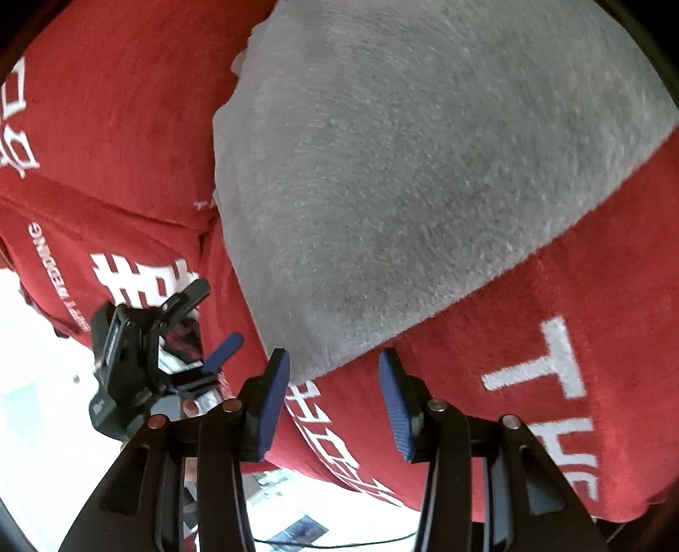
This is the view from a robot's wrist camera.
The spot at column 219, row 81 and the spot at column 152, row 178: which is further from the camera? the spot at column 152, row 178
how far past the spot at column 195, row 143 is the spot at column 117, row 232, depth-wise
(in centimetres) 6.7 centimetres
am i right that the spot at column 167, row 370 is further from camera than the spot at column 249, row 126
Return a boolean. true
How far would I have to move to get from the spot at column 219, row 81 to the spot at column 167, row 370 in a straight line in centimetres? 79.7 centimetres
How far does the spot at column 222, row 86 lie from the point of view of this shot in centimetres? 22.7 centimetres
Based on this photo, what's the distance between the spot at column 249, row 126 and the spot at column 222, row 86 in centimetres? 15.4 centimetres
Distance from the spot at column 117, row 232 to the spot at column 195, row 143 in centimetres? 23.3 centimetres
